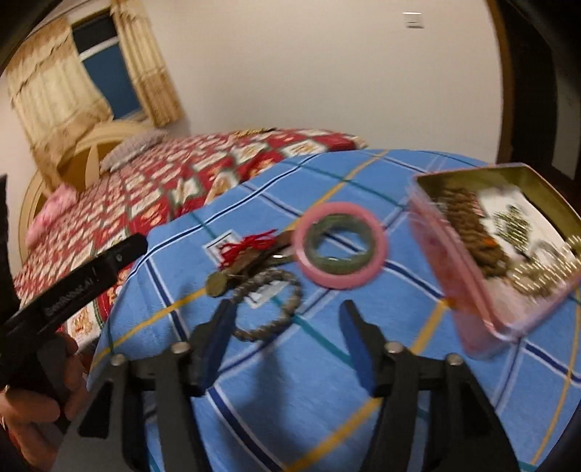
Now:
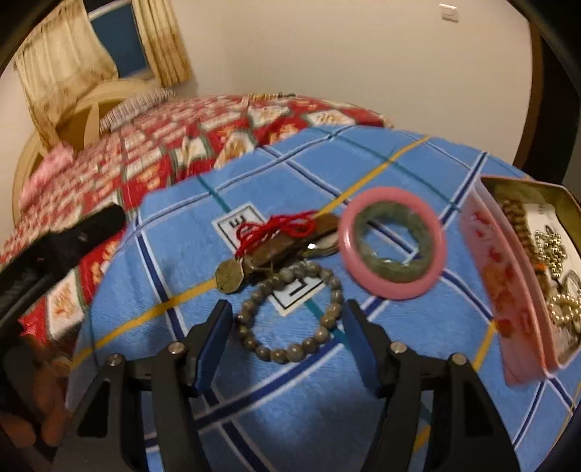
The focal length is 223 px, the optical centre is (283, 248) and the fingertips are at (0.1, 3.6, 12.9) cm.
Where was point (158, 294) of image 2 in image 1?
[164, 301]
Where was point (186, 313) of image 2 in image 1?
[186, 314]
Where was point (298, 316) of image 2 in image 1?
[266, 308]
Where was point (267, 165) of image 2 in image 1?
[245, 198]
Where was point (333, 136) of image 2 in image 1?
[299, 167]
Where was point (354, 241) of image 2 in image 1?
[306, 248]
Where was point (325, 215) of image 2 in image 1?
[287, 231]
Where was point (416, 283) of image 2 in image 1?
[359, 274]
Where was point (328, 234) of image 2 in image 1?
[288, 245]
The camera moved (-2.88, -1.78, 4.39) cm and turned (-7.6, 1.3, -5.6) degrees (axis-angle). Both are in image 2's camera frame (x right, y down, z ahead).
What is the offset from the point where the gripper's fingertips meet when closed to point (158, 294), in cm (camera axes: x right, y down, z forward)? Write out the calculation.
In image 1: (164, 301)
Lens distortion: noticeable, but triangulation still works here
Without the rotation = (164, 301) rotated by (7.6, -1.3, 5.6) degrees = (157, 259)
Shift in y = 259 - 294 = -35 px
Pixels from centre = 259 - 248 = 11 px
Depth = (focal length · move down - pixels from centre · move ahead) / shift = (223 · (-1.78) - 11 · 4.39) / (-35) = (-396.94 - 48.29) / (-35) = -445.23 / (-35) = 12.7 cm
Right of the camera ≈ -8.1 cm
Down from the camera ≈ 3.0 cm
Offset = (right, down, depth) - fingertips = (-8.1, 3.0, 12.7) - (0.1, 3.6, 12.9) = (-8.2, -0.6, -0.2) cm
Between the fingers? no
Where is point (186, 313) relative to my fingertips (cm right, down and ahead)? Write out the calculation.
In image 1: (186, 314)
Lens distortion: noticeable, but triangulation still works here
Without the rotation = (186, 314) rotated by (7.6, -1.3, 5.6) degrees = (178, 274)
Shift in y = 274 - 313 = -39 px
Pixels from centre = 274 - 248 = 26 px
Depth = (focal length · move down - pixels from centre · move ahead) / shift = (223 · (-1.78) - 26 · 4.39) / (-39) = (-396.94 - 114.14) / (-39) = -511.08 / (-39) = 13.1 cm
Right of the camera ≈ -6.3 cm
Down from the camera ≈ 4.3 cm
Offset = (right, down, depth) - fingertips = (-6.3, 4.3, 13.1) - (0.1, 3.6, 12.9) = (-6.4, 0.7, 0.2) cm
Between the fingers? no
